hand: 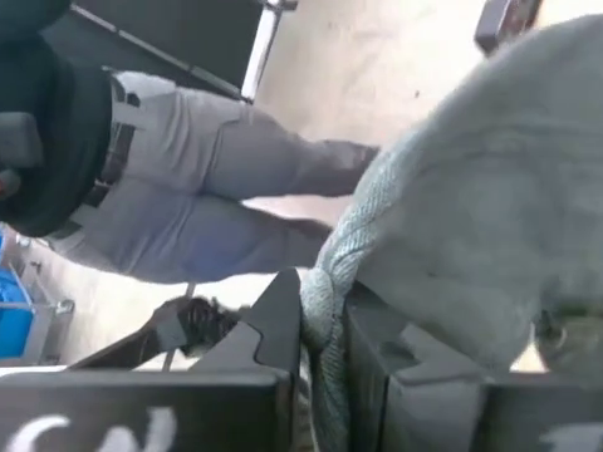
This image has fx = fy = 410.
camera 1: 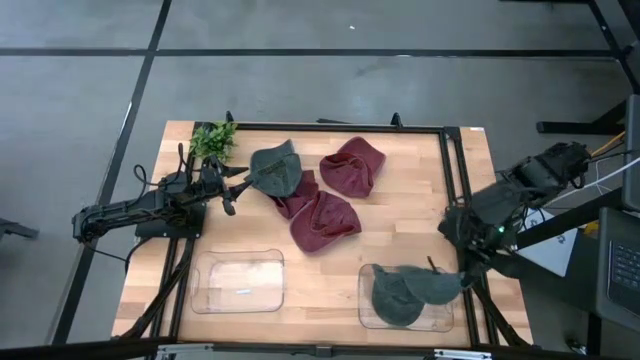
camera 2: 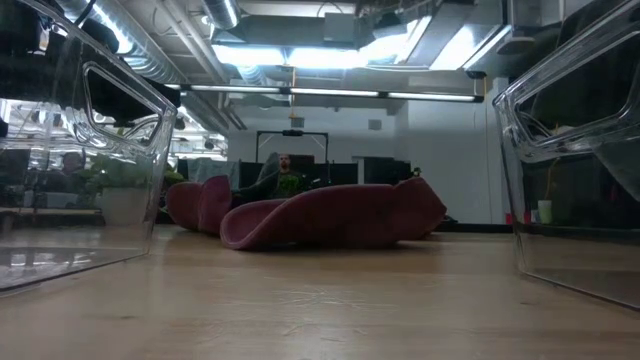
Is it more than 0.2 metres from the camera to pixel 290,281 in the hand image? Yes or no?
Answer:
No
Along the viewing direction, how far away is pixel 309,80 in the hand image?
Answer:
Estimated at 2.18 metres.
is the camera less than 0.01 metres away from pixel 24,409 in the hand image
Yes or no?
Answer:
No
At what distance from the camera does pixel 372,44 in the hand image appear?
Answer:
Around 1.90 metres.
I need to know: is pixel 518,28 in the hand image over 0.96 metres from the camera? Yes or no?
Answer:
No
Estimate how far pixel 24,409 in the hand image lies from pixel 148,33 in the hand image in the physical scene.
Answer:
Close to 2.41 metres.
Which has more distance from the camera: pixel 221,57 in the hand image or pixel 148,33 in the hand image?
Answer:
That would be pixel 221,57 in the hand image.
